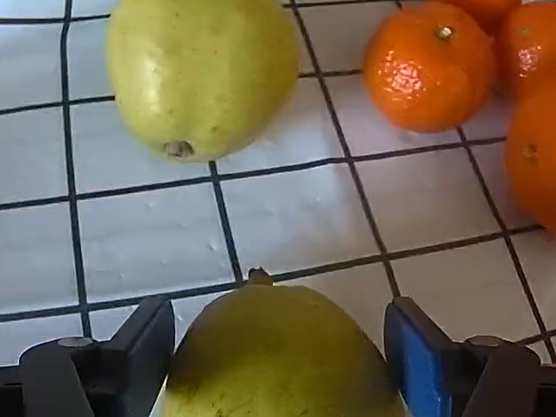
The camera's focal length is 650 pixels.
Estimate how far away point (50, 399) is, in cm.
7.9
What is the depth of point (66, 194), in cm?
20.1
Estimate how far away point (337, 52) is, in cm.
25.2
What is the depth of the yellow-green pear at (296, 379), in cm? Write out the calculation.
Actual size ≈ 4.3 cm
Endpoints: (167, 379), (392, 379)
Apparent size = 392 − 167 = 225 px
Distance from the camera = focal length × actual size / apparent size = 650 × 4.3 / 225 = 12.4 cm
